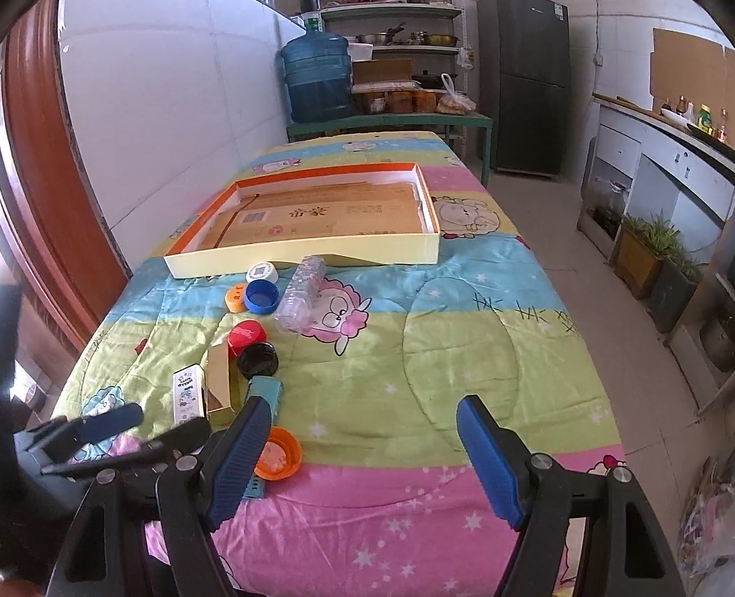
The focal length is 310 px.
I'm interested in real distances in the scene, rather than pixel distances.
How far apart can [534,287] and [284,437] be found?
0.243 metres

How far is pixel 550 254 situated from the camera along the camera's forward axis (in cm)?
118.9

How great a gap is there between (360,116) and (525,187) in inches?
52.11

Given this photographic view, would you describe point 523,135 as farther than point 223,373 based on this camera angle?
Yes

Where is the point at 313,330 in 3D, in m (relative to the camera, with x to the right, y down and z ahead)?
(-0.042, 0.025, 0.234)

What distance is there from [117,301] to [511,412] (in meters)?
0.440

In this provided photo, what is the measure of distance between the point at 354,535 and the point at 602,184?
1.705m

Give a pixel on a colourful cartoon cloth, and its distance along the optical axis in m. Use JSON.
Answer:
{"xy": [468, 329], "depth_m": 0.222}

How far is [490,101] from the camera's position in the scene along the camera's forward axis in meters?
1.710

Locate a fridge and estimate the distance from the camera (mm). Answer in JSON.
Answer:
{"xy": [523, 80], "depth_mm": 1483}

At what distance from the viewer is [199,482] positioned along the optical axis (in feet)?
0.203

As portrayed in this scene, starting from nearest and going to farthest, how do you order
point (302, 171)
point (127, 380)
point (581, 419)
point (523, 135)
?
point (581, 419) < point (127, 380) < point (302, 171) < point (523, 135)

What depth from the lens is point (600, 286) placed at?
1006 mm

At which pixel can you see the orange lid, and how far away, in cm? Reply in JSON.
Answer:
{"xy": [278, 452], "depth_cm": 14.9}

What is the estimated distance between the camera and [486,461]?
3.15 inches

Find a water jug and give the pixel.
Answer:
[319, 80]

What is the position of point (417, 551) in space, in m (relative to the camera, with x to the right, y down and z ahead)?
(0.025, 0.125, 0.112)

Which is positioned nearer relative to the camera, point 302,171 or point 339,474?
point 339,474

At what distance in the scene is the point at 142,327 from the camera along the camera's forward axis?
0.254m

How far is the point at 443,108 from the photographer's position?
1.034 meters

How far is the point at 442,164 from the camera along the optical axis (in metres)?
0.532
